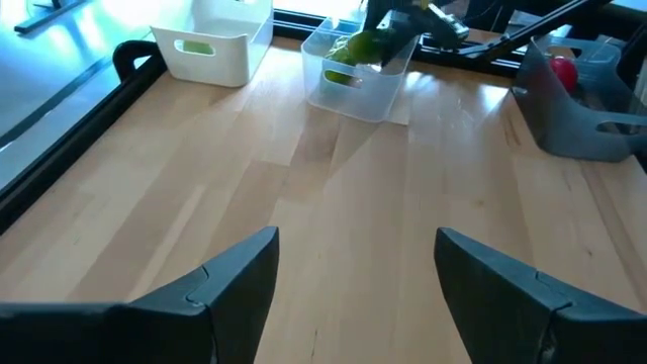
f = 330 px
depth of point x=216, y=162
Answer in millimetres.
393mm, roughly.
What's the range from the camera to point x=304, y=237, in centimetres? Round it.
Roughly 34cm.
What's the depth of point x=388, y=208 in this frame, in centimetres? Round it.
It's about 37cm away.
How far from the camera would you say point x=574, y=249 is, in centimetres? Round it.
The camera is 35cm from point x=574, y=249.
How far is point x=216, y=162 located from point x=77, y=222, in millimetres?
About 151mm apart.
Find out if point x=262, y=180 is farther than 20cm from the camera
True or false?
True.
